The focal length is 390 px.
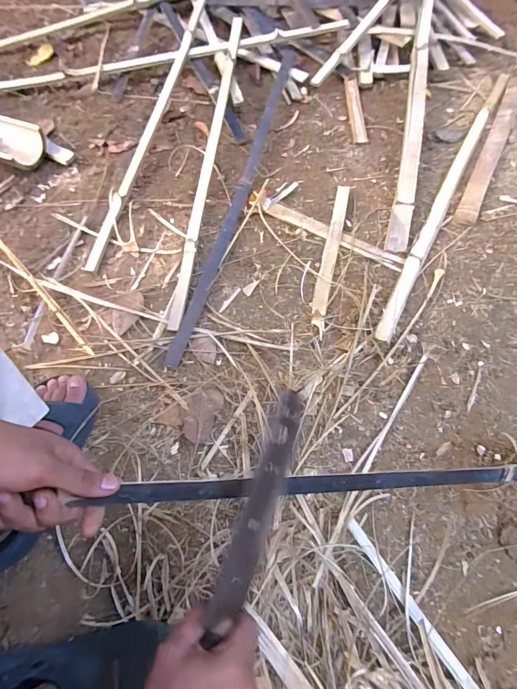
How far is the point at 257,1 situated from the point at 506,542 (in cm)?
139.6

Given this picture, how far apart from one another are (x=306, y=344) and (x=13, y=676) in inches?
21.62

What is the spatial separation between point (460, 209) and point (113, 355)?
736 mm

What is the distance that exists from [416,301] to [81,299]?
60.6cm

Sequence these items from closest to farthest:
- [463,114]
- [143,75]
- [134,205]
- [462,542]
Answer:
[462,542] < [134,205] < [463,114] < [143,75]

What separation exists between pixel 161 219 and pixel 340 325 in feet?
1.391

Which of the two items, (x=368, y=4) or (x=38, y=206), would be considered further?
(x=368, y=4)

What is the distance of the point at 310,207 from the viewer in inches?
32.05

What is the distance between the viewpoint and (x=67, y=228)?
2.608 ft

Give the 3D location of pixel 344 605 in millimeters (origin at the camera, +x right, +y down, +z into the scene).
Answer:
(111, 334, 480)

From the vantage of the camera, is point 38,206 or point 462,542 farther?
point 38,206

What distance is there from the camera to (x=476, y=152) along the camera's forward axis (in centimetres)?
85.7

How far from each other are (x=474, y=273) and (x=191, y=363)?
0.560 metres

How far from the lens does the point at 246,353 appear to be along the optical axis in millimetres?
666

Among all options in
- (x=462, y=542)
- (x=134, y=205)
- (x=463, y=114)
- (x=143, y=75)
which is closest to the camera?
(x=462, y=542)

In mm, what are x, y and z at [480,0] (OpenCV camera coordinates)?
(650, -1007, 1123)

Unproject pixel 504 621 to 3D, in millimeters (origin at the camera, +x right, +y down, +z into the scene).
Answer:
(331, 372, 492)

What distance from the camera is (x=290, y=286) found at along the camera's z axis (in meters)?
0.726

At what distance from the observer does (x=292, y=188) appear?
2.750ft

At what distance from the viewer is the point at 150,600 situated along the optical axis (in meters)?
0.503

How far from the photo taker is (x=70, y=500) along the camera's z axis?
1.065 feet

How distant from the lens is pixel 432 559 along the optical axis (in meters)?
0.519

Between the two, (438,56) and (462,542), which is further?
(438,56)
